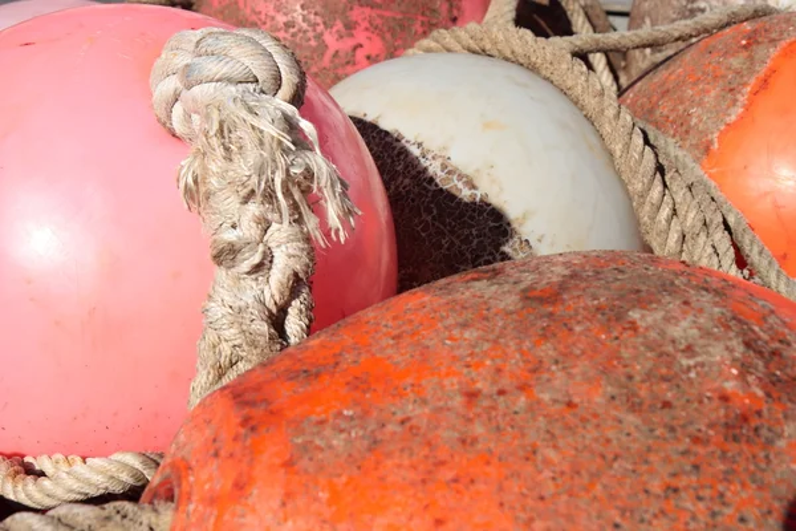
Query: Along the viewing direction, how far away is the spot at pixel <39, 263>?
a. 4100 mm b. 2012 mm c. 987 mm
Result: c.
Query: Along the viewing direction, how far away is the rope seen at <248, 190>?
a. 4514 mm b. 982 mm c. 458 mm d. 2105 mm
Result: b.
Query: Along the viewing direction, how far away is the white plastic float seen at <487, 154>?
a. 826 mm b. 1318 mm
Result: b.
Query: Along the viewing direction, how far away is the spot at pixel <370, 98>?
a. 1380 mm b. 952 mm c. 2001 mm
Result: a.
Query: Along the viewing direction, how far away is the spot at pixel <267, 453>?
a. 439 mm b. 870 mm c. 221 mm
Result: b.
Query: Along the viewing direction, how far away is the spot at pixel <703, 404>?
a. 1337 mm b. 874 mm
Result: b.
